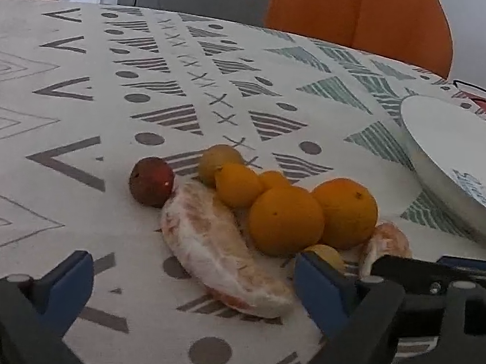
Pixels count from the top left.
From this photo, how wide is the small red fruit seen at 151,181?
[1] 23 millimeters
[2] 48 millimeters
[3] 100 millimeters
1
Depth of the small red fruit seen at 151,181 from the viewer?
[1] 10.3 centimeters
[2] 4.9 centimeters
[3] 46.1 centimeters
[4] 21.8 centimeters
4
